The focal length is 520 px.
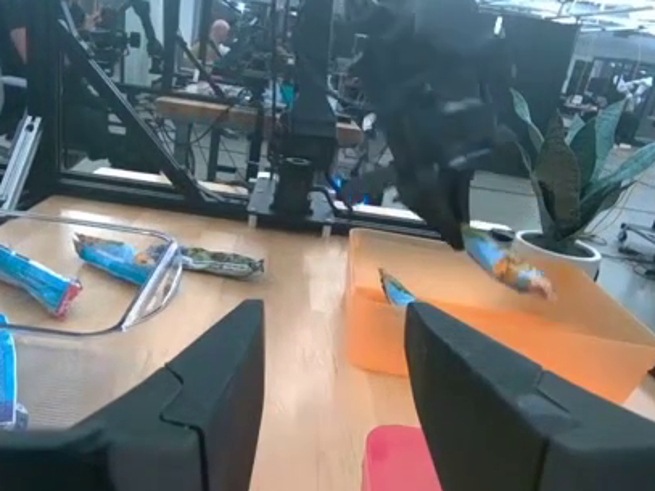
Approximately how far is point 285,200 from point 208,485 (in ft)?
2.301

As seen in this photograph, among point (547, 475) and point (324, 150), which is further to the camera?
point (324, 150)

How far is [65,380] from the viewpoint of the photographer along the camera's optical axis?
1.178 ft

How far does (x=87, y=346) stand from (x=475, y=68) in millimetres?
387

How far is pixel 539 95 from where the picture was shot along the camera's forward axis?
4.247 meters

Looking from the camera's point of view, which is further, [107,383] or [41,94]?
[41,94]

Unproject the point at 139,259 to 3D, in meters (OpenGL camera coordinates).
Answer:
(-0.191, -0.015, -0.512)

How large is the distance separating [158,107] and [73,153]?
1.001 metres

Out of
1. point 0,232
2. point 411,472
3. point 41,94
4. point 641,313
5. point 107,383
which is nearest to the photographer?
point 411,472

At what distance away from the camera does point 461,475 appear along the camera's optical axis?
0.084 meters

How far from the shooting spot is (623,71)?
4167mm

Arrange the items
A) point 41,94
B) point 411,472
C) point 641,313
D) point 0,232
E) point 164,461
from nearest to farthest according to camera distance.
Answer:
point 164,461 → point 411,472 → point 0,232 → point 41,94 → point 641,313

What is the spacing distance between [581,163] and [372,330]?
0.330m

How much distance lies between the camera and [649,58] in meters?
4.133

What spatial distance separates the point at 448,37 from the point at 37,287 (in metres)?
0.403

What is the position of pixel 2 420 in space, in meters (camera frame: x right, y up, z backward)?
(-0.187, -0.101, -0.282)

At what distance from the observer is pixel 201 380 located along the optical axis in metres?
0.071

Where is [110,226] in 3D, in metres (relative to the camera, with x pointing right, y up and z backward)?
(-0.273, 0.024, -0.632)

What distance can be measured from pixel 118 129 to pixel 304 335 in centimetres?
45.9

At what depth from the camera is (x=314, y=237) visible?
751 millimetres

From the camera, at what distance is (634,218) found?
3571 millimetres

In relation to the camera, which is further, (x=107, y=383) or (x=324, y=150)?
(x=324, y=150)

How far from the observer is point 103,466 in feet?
0.109
